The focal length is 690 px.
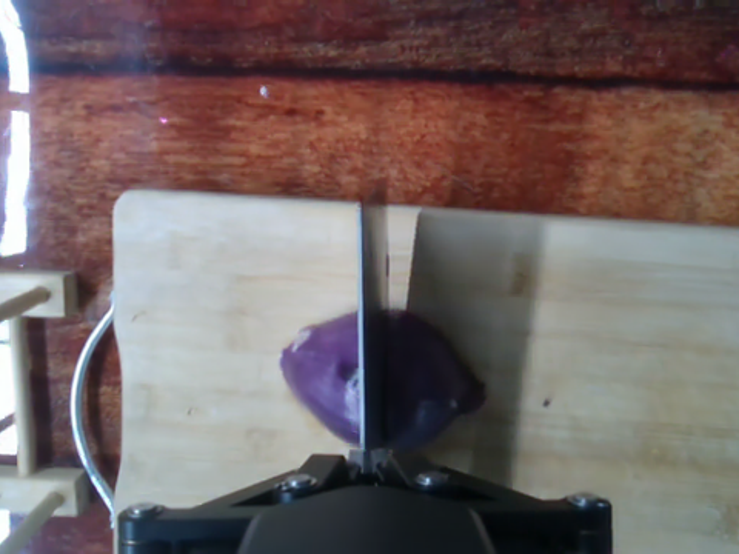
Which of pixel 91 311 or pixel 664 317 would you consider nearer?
pixel 664 317

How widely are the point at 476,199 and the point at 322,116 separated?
3.50 inches

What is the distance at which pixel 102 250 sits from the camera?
0.37 meters

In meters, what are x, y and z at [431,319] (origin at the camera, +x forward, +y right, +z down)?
(0.349, 0.031, 0.021)

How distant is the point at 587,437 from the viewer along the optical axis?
0.35 m

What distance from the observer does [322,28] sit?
344 millimetres

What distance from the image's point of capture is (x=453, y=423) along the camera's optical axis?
1.170 feet

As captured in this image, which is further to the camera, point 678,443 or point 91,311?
point 91,311

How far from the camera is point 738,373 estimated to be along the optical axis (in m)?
0.34

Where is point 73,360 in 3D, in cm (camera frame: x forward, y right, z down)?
(38.1, -16.0, 4.5)

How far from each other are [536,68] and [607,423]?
18.1 cm

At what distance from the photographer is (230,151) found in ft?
1.17

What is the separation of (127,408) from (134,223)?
0.10 m

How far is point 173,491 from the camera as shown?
0.37 metres

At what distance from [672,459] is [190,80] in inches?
12.22

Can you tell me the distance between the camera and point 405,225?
34.3 cm

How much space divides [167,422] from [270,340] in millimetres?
71

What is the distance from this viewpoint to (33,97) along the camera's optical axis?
358 millimetres

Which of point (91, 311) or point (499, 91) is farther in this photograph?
point (91, 311)

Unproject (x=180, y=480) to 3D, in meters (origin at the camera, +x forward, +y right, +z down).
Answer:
(0.373, -0.100, 0.108)

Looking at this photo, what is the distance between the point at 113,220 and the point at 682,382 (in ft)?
0.97
